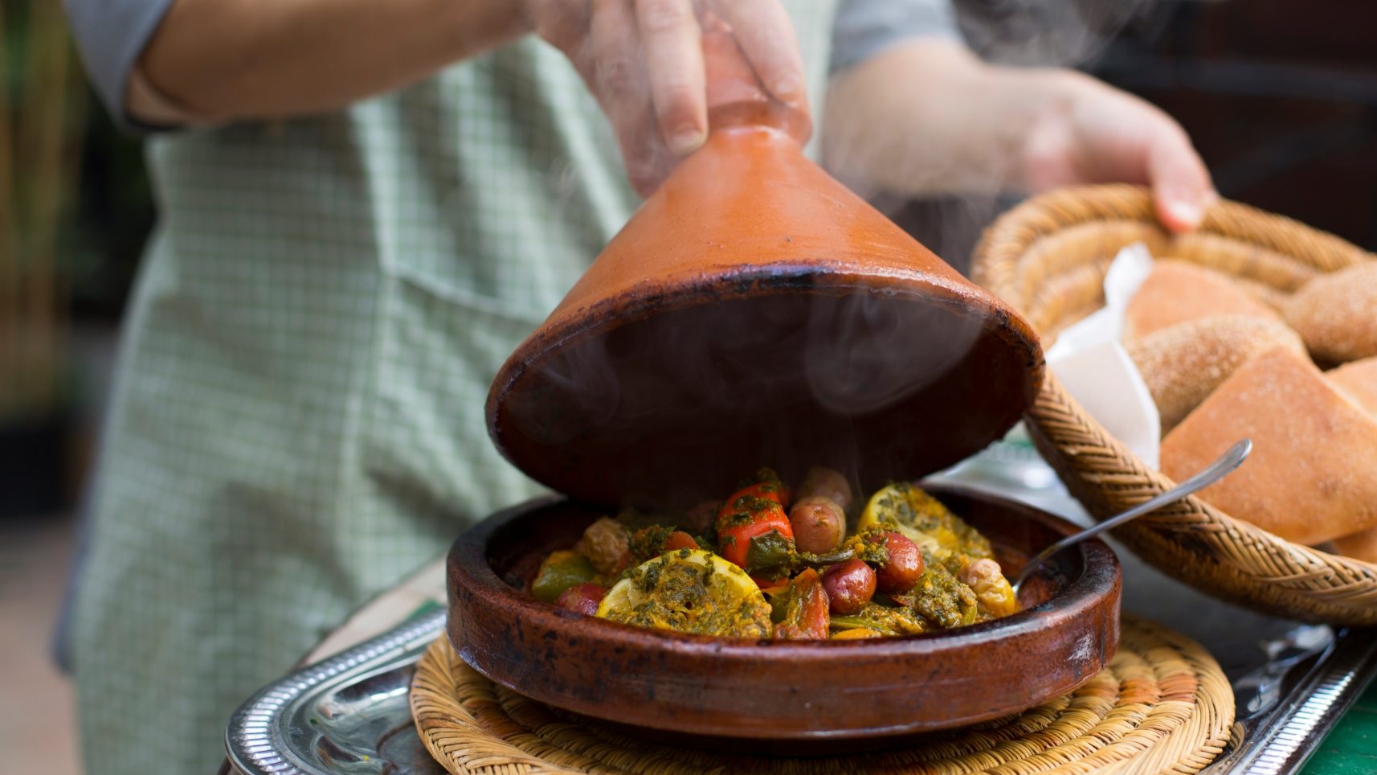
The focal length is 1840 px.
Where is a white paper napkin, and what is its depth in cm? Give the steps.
Position in the image: (1111, 362)
Edge pixels: (1114, 256), (1131, 453)
Size in pixels = √((1131 - 1114)² + (453 - 256)²) = 198 px
Real size ≈ 9.2 cm
Depth = focal length · real size / size in pixels = 1840 · 9.2 / 198 = 85.5 cm
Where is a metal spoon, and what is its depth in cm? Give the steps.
Position in the image: (1146, 505)
Edge pixels: (1014, 588), (1252, 449)
Size in pixels = √((1252 - 1014)² + (588 - 449)²) = 276 px
Real size ≈ 11.3 cm
Depth = focal length · real size / size in pixels = 1840 · 11.3 / 276 = 75.3 cm
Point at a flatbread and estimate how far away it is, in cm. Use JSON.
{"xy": [1301, 453], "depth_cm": 80.7}
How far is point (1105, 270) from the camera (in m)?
1.058
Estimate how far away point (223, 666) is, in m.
1.106
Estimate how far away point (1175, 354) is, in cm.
90.3
